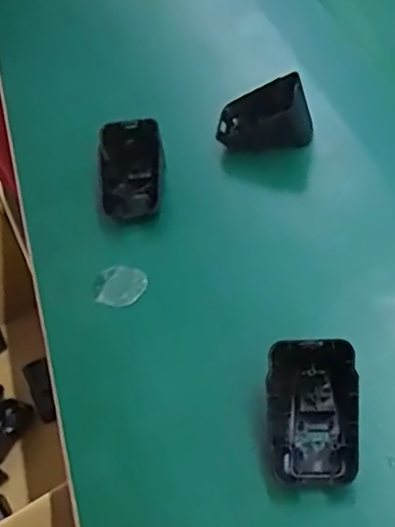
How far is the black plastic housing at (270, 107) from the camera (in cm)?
44.0
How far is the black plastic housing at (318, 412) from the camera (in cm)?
30.4
